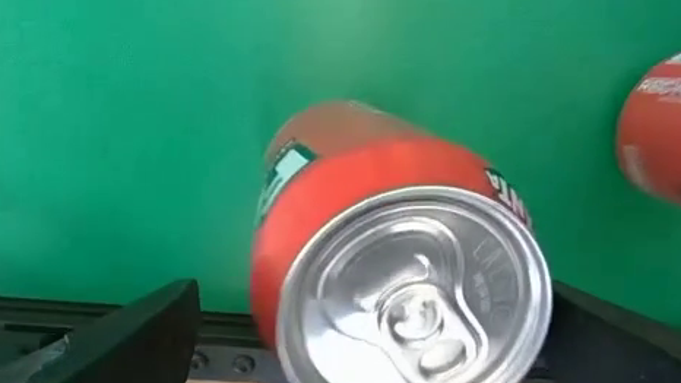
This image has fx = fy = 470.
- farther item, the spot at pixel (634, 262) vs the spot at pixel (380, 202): spot at pixel (634, 262)
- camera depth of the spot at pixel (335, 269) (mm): 88
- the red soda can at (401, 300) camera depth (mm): 91
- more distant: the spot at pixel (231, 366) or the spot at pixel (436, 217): spot at pixel (231, 366)
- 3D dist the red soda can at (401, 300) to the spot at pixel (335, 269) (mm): 14
